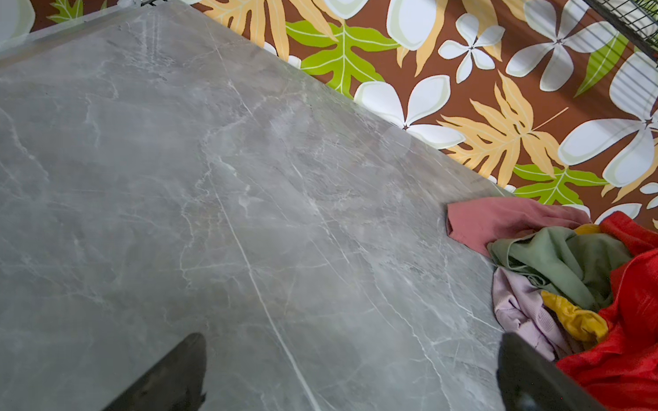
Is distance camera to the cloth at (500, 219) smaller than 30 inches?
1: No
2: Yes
2

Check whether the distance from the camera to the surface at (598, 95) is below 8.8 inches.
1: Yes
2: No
2

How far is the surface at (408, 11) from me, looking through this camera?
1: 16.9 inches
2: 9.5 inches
1

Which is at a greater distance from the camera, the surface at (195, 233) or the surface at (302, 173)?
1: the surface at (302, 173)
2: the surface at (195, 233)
1

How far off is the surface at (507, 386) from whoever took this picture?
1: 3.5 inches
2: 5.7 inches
1

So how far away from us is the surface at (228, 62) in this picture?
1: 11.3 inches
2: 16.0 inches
2

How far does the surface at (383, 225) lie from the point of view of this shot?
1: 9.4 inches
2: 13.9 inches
2

